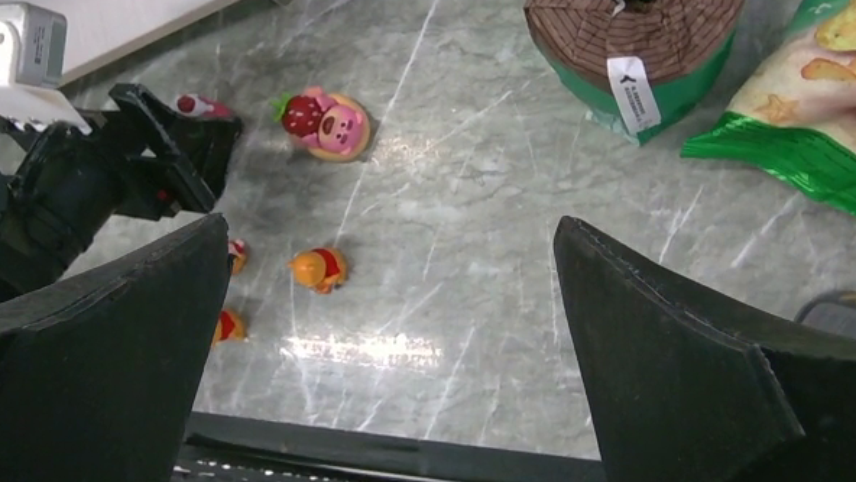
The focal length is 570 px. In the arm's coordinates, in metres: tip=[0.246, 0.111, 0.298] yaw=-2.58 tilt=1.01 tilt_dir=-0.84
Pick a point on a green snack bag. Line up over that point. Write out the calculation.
Green snack bag: pixel (791, 123)
Going straight down, the gripper lands at: (511, 228)
Gap right in the picture ≈ 0.167 m
Gap up in the picture ≈ 0.059 m
Picture right, in the arm's axes = (cos(yaw), sin(yaw)) = (cos(-2.58), sin(-2.58)) = (-0.846, -0.533)
Picture up, in the arm's axes = (-sin(yaw), cos(yaw)) = (0.533, -0.846)
Move = gap right × picture right + gap up × picture up = 0.167 × (-0.846, -0.533) + 0.059 × (0.533, -0.846) = (-0.110, -0.139) m
Target = tip + move = (0.246, 0.111) + (-0.110, -0.139) = (0.136, -0.028) m
Length of the move = √((-0.110)² + (-0.139)²) = 0.177 m
Lined up before the move (within 0.02 m)? 0.177 ≥ 0.02, so no
